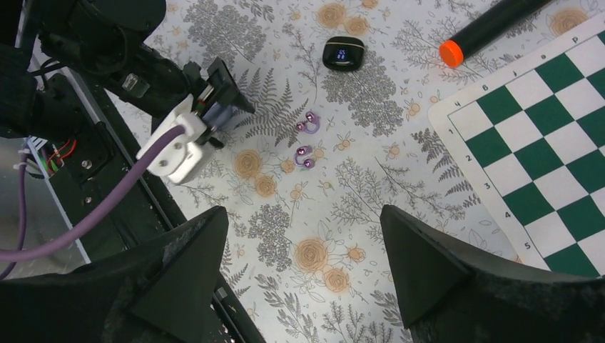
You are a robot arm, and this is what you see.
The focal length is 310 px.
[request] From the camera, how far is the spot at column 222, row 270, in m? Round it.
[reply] About 0.40 m
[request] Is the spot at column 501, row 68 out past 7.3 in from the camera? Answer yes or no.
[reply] Yes
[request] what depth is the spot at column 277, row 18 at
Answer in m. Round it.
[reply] About 0.45 m
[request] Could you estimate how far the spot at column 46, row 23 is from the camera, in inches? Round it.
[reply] About 9 in
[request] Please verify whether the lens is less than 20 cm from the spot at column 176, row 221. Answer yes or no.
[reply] No
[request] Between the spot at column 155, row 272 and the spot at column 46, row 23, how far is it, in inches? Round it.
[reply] About 10 in
